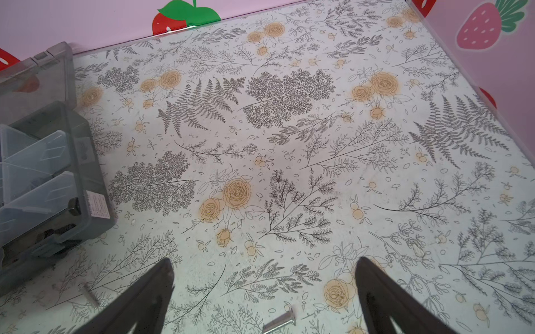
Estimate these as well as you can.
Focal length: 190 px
Prompt: Align with the blurry screw at (89,295): left or right? Tell me briefly.
Response: It's left for the blurry screw at (89,295).

Prompt: vertical distance from gripper axis to the blurry screw at (89,295) (gripper frame)? Tell me briefly.
Response: The blurry screw at (89,295) is 15.0 cm down.

Prompt: What lateral offset separates the pan-head silver screw at (279,320) from the gripper's fingertips? Tell me briefly.
Response: Close to 1.6 cm to the right.

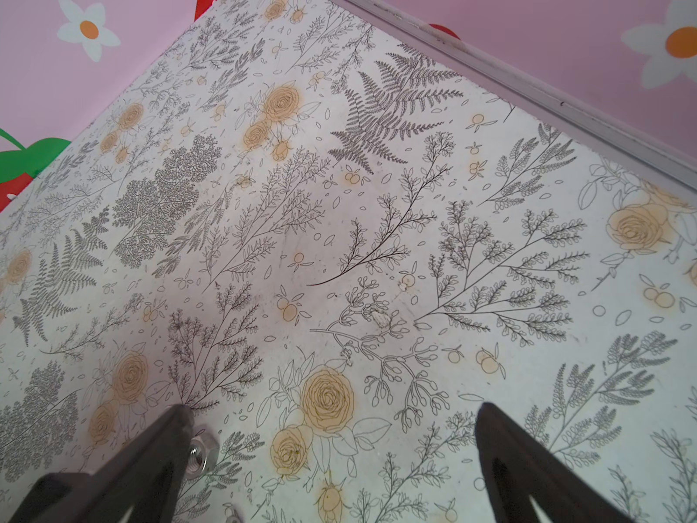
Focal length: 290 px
Prompt: Align with the silver nut at (201,452): left or right? Tell me briefly.
Response: It's left for the silver nut at (201,452).

Prompt: vertical distance from gripper axis to the silver nut at (201,452) (gripper frame)? Tell me briefly.
Response: The silver nut at (201,452) is 13.2 cm down.

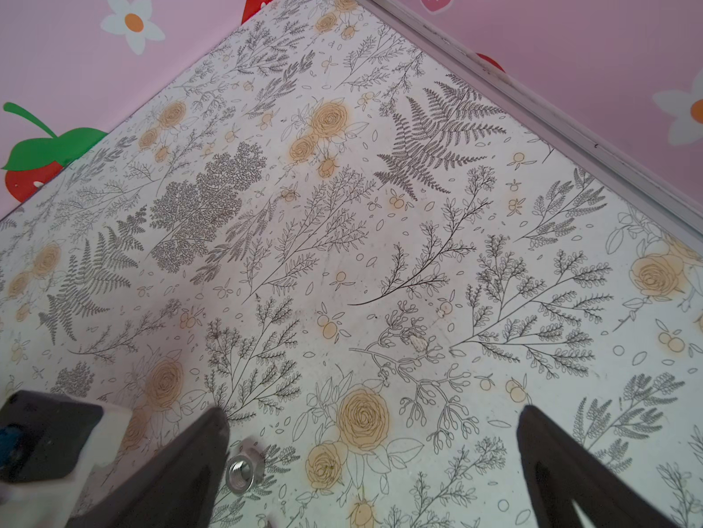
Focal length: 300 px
Prompt: Align with the silver nut at (242,470): left or right? Tell me briefly.
Response: It's left for the silver nut at (242,470).

Prompt: vertical distance from gripper axis to the silver nut at (242,470) (gripper frame)? Tell me briefly.
Response: The silver nut at (242,470) is 14.4 cm down.

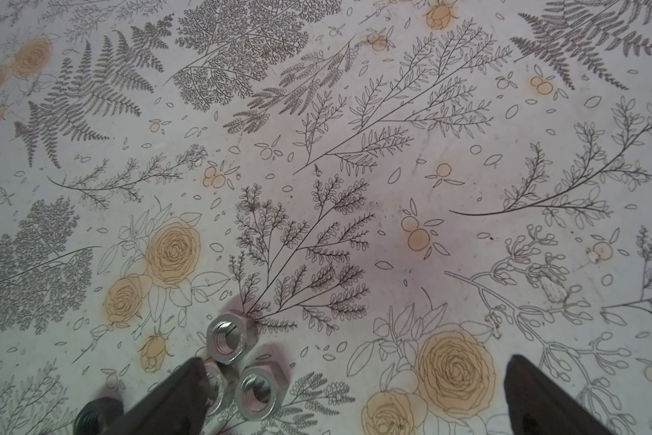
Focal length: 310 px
Prompt: Align with the silver nuts at (228,336): left or right? Tell me briefly.
Response: It's left for the silver nuts at (228,336).

